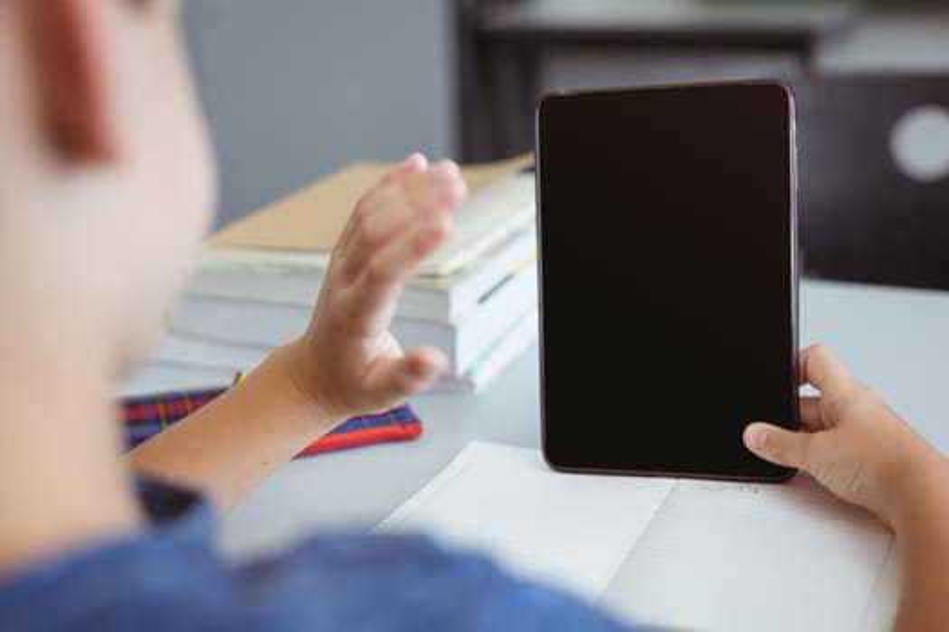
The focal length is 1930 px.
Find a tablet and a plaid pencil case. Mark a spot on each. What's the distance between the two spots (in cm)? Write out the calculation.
Tablet: at (666, 277), depth ~ 103.3 cm
Plaid pencil case: at (190, 399), depth ~ 114.5 cm
Difference across the image ~ 28.0 cm
Depth difference = 114.5 - 103.3 = 11.2 cm
Total distance = sqrt(difference across the image**2 + depth difference**2) = sqrt(28.0**2 + 11.2**2) = 30.2 cm
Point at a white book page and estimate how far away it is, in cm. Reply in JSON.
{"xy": [534, 515], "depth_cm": 100.3}
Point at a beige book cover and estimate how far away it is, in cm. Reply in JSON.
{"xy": [331, 208], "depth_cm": 131.1}
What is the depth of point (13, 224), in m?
0.656
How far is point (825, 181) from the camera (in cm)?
163.5
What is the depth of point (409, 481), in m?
1.075
